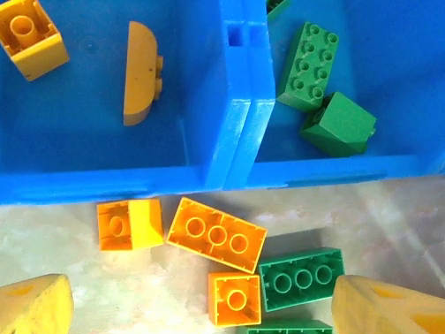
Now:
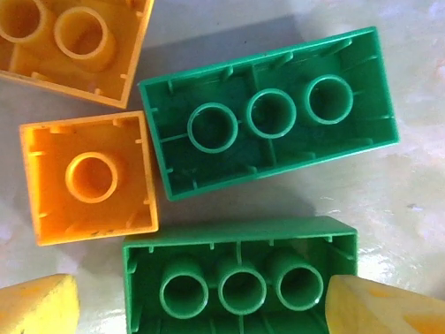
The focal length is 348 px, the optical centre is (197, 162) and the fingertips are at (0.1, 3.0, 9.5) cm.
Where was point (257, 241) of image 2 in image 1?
[292, 330]
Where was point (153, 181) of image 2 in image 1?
[260, 303]
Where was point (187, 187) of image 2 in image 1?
[272, 307]
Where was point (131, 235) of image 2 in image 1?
[250, 325]
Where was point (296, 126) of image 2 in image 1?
[311, 284]
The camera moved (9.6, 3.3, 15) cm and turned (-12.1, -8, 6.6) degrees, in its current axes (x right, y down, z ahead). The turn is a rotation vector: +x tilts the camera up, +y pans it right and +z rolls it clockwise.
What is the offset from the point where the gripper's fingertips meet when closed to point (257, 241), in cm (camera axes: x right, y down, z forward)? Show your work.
Same point in image 1: (292, 330)
Lens distortion: small
Corrected for the turn = (292, 330) rotated by (12.1, 8, -6.6) degrees = (352, 239)
Shift in x = 352 − 257 = 95 px
Pixels from centre = 352 − 197 = 155 px
Depth = (focal length × move right − pixels from centre × move ahead) ÷ shift = (348 × 9.6 − 155 × 15) ÷ 95 = (3340.8 − 2325) ÷ 95 = 1015.8 ÷ 95 = 10.7 cm
Right of the camera = (x − centre x) × depth ÷ focal length = (257 − 197) × 10.7 ÷ 348 = 1.8 cm
Down from the camera = (y − centre y) × depth ÷ focal length = (241 − 162) × 10.7 ÷ 348 = 2.4 cm
From the fingertips = (right, down, depth) − fingertips = (1.8, 2.4, 10.7) − (0.1, 3.0, 9.5) = (1.7, -0.6, 1.2) cm
Between the fingers? maybe
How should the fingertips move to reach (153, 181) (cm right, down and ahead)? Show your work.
Same point in image 1: (260, 303)
Lens distortion: small
Corrected for the turn = (260, 303) rotated by (12.1, 8, -6.6) degrees = (318, 216)
Shift in x = 318 − 153 = 165 px
Pixels from centre = 318 − 197 = 121 px
Depth = (focal length × move right − pixels from centre × move ahead) ÷ shift = (348 × 9.6 − 121 × 15) ÷ 165 = (3340.8 − 1815) ÷ 165 = 1525.8 ÷ 165 = 9.2 cm
Right of the camera = (x − centre x) × depth ÷ focal length = (153 − 197) × 9.2 ÷ 348 = -1.2 cm
Down from the camera = (y − centre y) × depth ÷ focal length = (181 − 162) × 9.2 ÷ 348 = 0.5 cm
From the fingertips = (right, down, depth) − fingertips = (-1.2, 0.5, 9.2) − (0.1, 3.0, 9.5) = (-1.3, -2.5, -0.3) cm
Between the fingers? no
